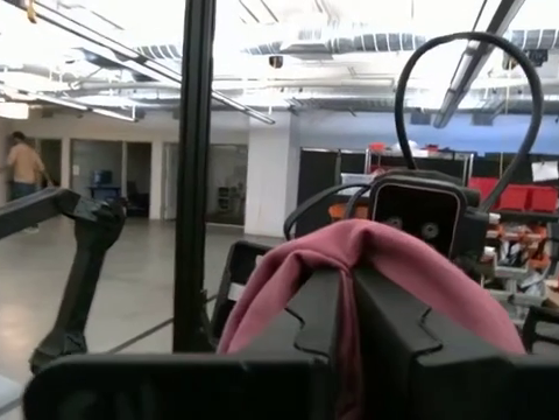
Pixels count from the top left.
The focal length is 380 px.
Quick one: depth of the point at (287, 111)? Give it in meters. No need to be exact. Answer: 5.40
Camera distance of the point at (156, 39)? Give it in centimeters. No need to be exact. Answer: 405
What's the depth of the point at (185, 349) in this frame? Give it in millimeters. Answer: 573
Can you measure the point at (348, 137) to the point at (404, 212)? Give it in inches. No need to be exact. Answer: 203
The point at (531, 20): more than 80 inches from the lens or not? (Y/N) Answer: Y
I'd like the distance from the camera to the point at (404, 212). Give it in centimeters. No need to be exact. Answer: 20
